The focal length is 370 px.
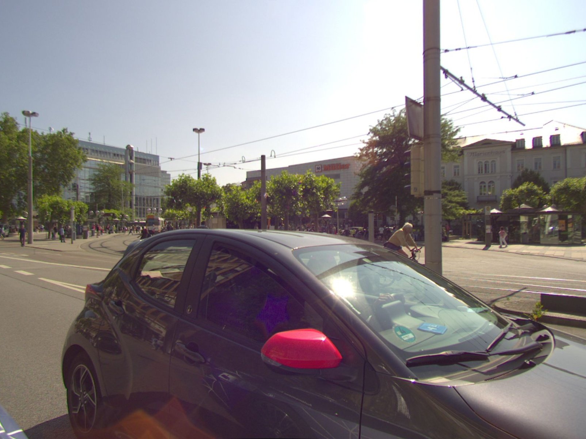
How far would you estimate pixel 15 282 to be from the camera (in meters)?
9.51

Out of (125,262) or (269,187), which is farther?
(269,187)

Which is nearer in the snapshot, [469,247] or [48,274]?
[48,274]

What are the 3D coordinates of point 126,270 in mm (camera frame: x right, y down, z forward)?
(-5862, 1762, 12610)

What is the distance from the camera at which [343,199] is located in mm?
28591

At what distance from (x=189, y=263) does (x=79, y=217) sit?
35.6m

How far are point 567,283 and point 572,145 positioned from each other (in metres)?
61.5

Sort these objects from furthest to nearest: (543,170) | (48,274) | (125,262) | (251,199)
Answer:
(543,170)
(251,199)
(125,262)
(48,274)

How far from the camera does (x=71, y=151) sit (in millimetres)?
56536

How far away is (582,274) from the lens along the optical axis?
12205mm

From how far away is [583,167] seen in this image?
57946 mm

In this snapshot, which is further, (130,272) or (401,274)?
(130,272)

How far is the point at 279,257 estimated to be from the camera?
1906 centimetres

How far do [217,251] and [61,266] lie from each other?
1082cm

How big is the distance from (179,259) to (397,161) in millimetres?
33372

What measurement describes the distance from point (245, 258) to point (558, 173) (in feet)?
199

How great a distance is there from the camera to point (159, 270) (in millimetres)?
12653

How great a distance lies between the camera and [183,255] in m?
20.9

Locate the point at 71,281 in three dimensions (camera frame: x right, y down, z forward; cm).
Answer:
(-615, 167, 986)

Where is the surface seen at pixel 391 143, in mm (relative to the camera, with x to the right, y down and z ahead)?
(11481, -8634, 43464)

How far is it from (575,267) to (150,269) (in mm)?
15887

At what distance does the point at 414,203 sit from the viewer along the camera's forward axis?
4075cm

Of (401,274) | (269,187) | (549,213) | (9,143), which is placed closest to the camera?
(401,274)
